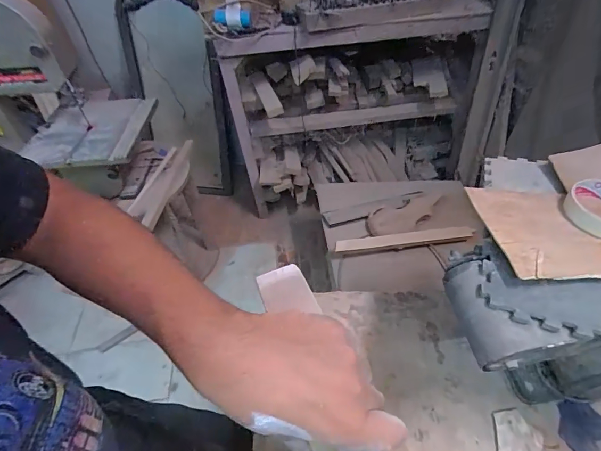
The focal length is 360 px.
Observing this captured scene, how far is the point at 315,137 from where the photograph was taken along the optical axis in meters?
1.50

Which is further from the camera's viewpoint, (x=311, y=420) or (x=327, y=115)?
(x=327, y=115)

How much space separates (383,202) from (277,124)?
52.9 centimetres

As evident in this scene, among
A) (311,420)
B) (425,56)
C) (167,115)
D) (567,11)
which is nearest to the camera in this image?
(311,420)

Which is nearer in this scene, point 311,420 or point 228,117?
point 311,420

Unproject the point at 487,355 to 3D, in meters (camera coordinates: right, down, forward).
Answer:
(0.203, 0.139, 0.393)

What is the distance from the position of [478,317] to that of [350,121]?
3.769 feet

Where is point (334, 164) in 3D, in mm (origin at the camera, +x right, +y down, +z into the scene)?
(158, -280, 1629)

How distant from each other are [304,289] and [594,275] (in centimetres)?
34.1

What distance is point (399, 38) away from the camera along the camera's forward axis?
1150mm

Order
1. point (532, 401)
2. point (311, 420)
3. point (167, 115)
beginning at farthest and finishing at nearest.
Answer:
point (167, 115), point (532, 401), point (311, 420)

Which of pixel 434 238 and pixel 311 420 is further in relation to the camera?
pixel 434 238

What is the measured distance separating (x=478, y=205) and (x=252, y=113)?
1134mm

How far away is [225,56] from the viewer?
3.778ft

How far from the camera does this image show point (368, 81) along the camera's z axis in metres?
1.39

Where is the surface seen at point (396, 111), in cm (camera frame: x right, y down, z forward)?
(40.1, -47.4, 145.2)

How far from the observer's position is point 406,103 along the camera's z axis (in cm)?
143.8

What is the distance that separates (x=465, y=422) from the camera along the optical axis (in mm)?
564

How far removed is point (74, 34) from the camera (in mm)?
1579

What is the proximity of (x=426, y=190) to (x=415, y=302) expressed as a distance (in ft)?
2.54

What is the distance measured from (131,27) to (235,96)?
71.6cm

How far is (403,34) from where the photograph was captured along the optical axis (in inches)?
44.92

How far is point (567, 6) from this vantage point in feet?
3.13
